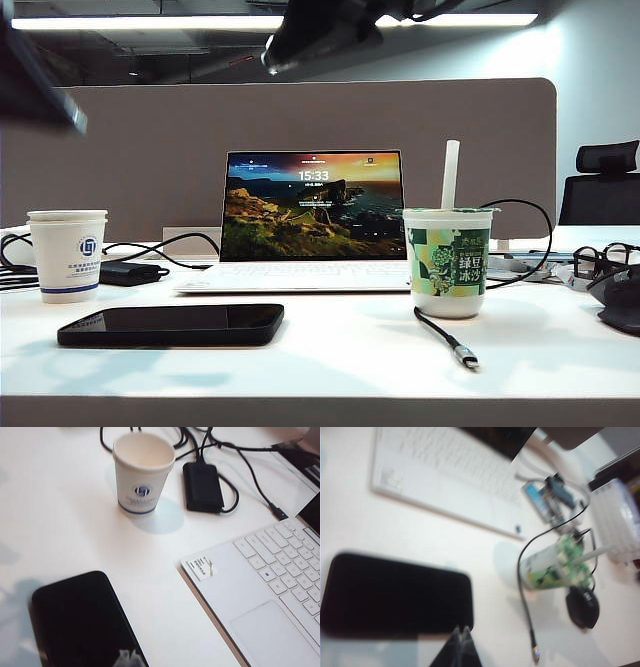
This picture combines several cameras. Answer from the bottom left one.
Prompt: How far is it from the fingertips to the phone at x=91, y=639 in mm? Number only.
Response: 216

